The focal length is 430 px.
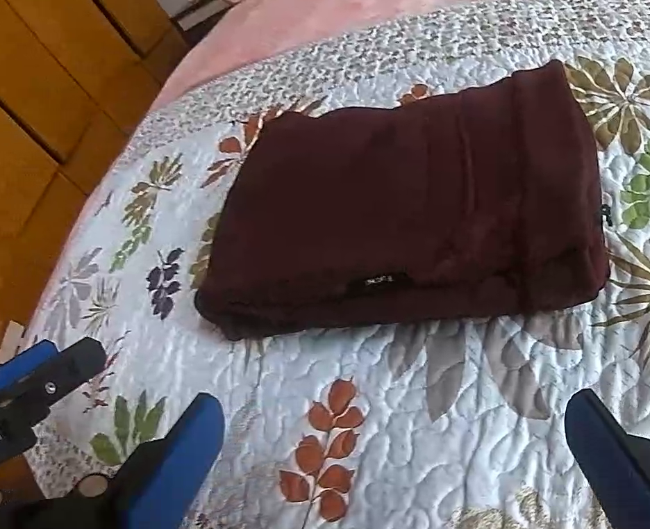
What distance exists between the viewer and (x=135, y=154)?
76.2 cm

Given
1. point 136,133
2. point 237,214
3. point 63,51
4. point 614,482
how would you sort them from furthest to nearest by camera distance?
point 63,51 → point 136,133 → point 237,214 → point 614,482

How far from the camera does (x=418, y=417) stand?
0.254 meters

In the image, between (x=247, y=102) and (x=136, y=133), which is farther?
(x=136, y=133)

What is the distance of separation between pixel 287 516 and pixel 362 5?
75.3 cm

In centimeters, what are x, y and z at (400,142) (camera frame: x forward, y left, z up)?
(30.9, -5.5, 9.2)

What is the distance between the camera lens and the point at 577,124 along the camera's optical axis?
0.739ft

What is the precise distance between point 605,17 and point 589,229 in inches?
14.67

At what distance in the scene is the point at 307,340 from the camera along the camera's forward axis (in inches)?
12.95

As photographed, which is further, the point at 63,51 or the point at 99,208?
the point at 63,51

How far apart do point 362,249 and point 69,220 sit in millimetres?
1840

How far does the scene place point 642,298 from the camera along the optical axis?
20.9 centimetres

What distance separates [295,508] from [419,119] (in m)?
0.297

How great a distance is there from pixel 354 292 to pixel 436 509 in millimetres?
140

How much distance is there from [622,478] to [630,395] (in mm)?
158

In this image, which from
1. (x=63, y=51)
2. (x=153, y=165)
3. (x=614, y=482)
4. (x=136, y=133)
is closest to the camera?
(x=614, y=482)

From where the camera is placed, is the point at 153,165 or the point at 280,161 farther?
the point at 153,165

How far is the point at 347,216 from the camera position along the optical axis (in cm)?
28.9

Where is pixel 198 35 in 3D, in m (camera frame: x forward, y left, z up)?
(1.779, 0.646, 1.082)

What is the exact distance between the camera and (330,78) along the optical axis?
0.532 meters

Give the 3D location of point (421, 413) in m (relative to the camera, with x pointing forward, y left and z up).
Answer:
(0.255, -0.060, -0.095)

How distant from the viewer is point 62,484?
382 millimetres

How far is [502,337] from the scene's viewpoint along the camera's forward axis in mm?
253
